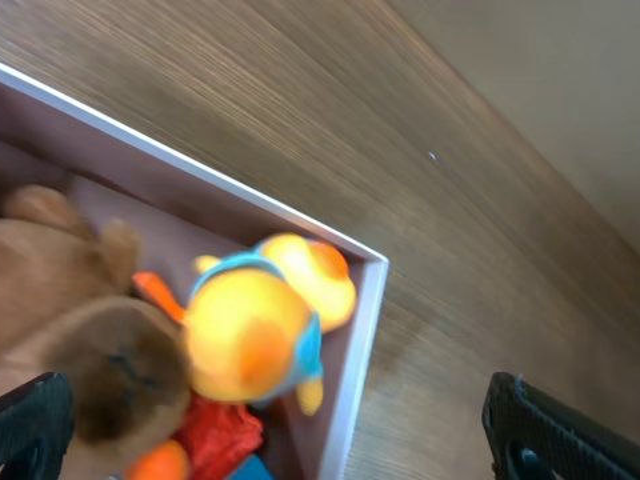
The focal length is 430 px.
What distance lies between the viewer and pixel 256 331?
0.16 meters

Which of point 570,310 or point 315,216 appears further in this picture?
point 570,310

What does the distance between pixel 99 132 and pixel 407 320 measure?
11.07 inches

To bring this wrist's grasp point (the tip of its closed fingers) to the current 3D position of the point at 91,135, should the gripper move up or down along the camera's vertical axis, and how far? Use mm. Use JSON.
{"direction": "up", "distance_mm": 75}

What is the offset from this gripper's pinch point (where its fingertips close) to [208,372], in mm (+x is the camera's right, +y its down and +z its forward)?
(-31, 14, 58)

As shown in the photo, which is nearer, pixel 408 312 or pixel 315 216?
pixel 315 216

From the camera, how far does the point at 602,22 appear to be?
350 mm

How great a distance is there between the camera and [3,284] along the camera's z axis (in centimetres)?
13.2

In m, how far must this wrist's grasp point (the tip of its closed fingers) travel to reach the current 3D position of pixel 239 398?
0.07

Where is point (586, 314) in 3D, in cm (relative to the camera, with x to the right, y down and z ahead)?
(32.4, 9.1, 55.7)

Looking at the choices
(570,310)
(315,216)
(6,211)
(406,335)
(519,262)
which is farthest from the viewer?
(570,310)

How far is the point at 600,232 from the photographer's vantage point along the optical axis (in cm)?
59.9

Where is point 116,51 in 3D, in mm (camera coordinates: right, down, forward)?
(-118, -109, 240)

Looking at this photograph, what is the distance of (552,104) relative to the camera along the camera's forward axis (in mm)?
442

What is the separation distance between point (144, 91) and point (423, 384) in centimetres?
30.9

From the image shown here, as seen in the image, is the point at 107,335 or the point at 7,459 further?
the point at 107,335

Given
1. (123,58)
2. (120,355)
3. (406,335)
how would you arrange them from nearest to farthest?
(120,355)
(123,58)
(406,335)

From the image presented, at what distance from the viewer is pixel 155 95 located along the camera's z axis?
0.827 feet

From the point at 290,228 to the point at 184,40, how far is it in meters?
0.15

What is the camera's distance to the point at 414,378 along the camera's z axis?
365 millimetres

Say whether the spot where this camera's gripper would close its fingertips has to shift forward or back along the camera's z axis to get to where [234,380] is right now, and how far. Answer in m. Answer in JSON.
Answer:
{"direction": "forward", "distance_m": 0.059}

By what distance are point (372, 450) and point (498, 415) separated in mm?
268

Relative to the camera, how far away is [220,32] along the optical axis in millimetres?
282

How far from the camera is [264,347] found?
0.16 metres

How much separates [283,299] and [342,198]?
0.18m

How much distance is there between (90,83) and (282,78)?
5.17 inches

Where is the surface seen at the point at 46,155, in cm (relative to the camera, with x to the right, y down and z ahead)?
(-13.5, -4.2, 20.0)
